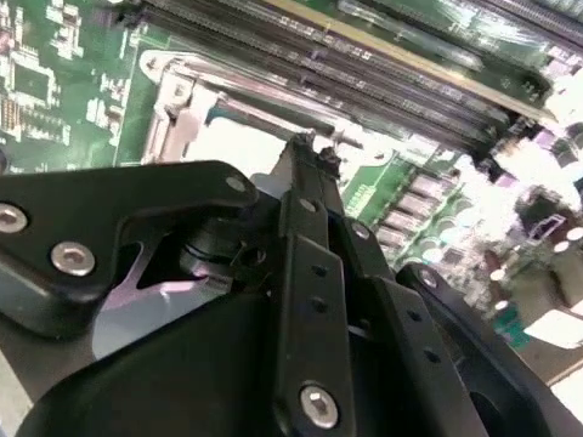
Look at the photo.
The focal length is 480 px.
Pixel 273,197 has a depth from the camera of 125 millimetres.
The depth of pixel 443,51 is 145 millimetres.
Pixel 439,194 appears at a camera distance of 204 millimetres.
Relative to the camera, pixel 309,60 sits at a depth of 168 millimetres.
